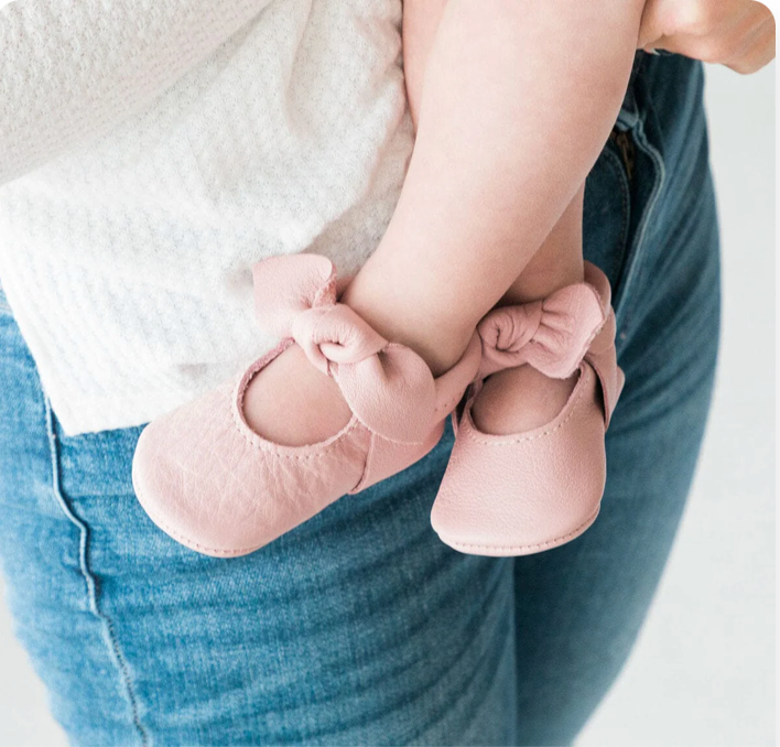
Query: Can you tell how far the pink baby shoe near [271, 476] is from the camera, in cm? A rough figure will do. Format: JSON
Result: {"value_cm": 46}
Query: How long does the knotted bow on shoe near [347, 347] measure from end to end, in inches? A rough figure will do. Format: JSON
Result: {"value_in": 3}
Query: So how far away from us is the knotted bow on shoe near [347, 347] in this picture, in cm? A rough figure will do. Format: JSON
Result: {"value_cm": 45}
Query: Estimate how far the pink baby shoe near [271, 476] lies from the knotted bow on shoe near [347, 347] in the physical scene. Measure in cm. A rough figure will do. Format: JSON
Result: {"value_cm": 5}
